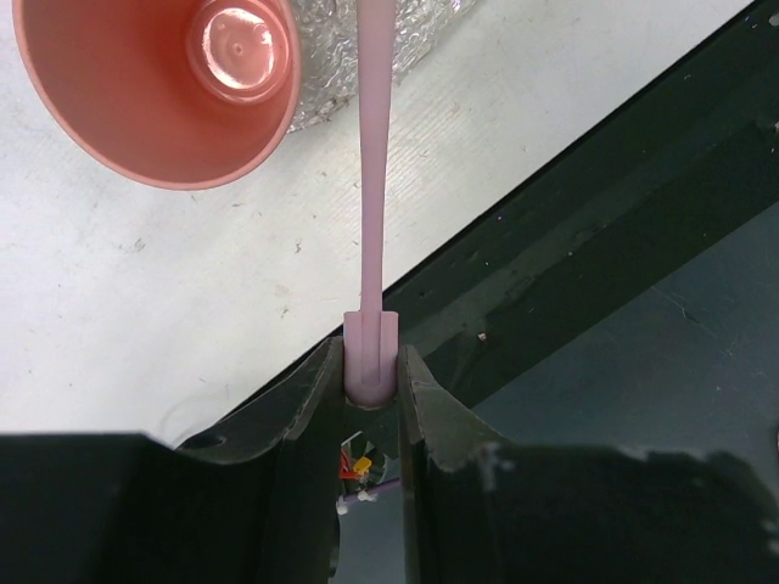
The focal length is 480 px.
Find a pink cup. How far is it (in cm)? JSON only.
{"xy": [177, 91], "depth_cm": 24.2}
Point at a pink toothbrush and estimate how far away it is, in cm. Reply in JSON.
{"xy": [369, 327], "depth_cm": 13.7}
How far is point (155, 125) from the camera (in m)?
0.201
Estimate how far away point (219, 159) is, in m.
0.191
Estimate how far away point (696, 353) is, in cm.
40.8
